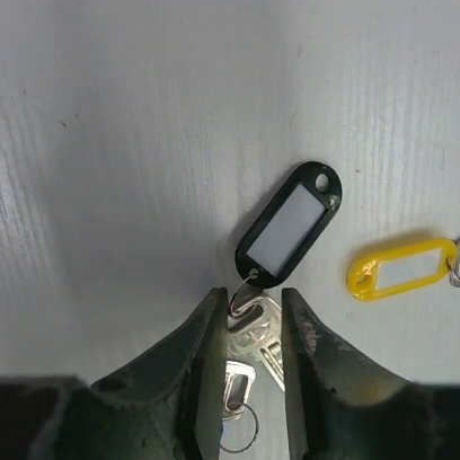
Q1. Going by the picture alone, is the yellow-tagged key at (379,274) up or down from the black-framed tag at (306,203)? Pick one.
[A] up
[B] down
A1. [B] down

Q2. In the photo, is the yellow-tagged key at (379,274) further right or further left than the black-framed tag at (306,203)?
[A] left
[B] right
A2. [B] right

